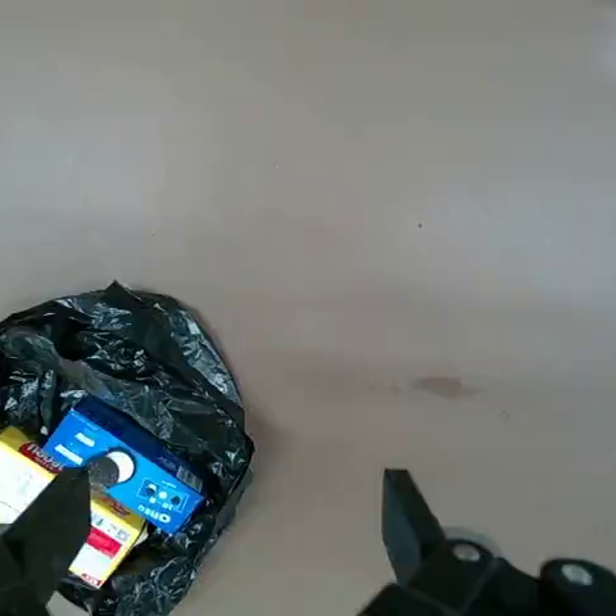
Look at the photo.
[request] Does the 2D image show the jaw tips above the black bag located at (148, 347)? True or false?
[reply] False.
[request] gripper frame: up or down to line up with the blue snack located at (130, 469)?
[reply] To aim directly at the blue snack located at (130, 469), the end effector must shift, in its own frame, down.
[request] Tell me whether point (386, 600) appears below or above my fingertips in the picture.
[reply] Point (386, 600) appears below the fingertips in the picture.
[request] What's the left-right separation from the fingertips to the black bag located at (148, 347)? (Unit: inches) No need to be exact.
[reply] For the black bag located at (148, 347): 4 inches to the left.
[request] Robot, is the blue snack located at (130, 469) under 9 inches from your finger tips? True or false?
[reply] false
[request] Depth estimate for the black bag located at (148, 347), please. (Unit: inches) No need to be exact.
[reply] Somewhere near 19 inches.
